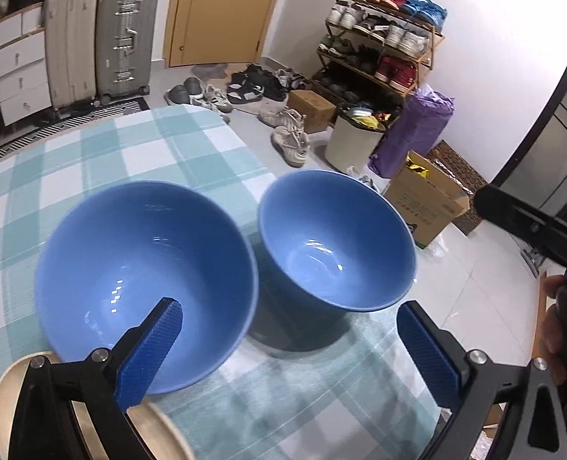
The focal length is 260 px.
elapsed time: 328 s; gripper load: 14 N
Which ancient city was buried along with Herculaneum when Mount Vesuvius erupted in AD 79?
Pompeii
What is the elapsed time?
328 s
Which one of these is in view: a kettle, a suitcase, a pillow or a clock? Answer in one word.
Suitcase
The spot at pixel (455, 299) is less than 90 inches from camera, true? Yes or no?
Yes.
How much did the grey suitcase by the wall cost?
The photo can't tell us what the suitcase cost.
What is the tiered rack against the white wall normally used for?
It is normally used for storing shoes.
distance camera the checked tablecloth near (135, 151)
(in inches)
16.2 inches.
